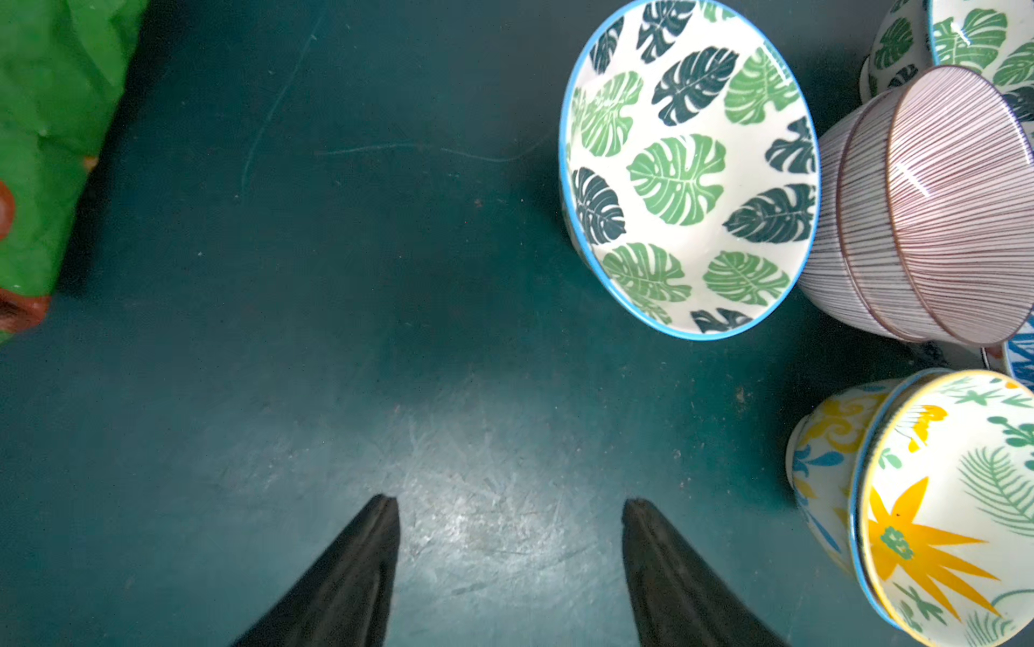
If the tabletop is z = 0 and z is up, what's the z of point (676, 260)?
15 mm
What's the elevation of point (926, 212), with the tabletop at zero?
41 mm
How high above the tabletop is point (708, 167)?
20 mm
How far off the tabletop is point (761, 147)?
40 mm
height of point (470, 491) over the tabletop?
0 mm
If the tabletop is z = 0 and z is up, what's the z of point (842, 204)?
57 mm
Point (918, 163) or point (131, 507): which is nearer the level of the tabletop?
point (131, 507)
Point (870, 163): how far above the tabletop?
68 mm
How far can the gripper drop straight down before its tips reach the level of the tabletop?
74 mm
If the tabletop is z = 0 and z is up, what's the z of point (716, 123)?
30 mm
